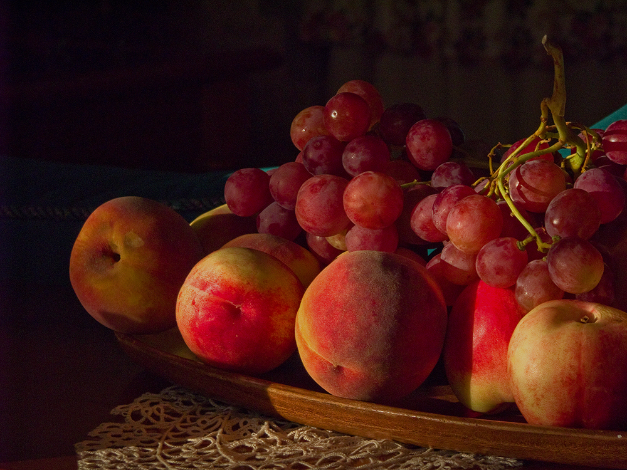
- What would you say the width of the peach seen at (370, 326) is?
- Just about 71 mm.
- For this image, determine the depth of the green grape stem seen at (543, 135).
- 530 mm, roughly.
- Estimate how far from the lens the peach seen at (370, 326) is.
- About 495 mm from the camera.
